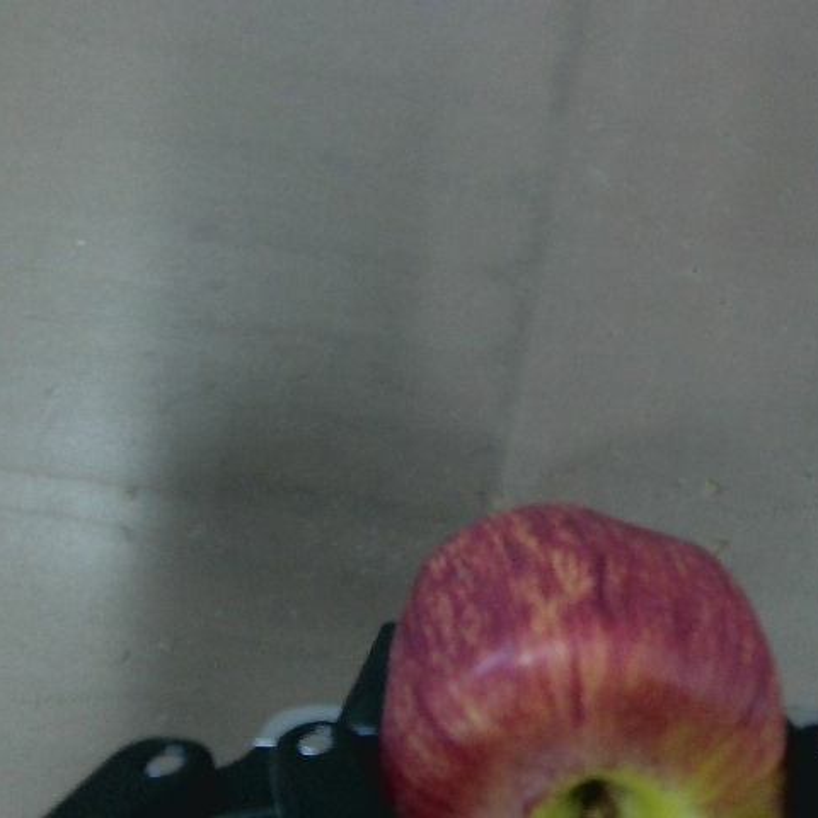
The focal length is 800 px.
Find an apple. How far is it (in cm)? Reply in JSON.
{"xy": [583, 672], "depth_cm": 10.3}
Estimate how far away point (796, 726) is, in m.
0.113
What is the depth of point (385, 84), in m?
0.176
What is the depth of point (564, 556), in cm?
11.4
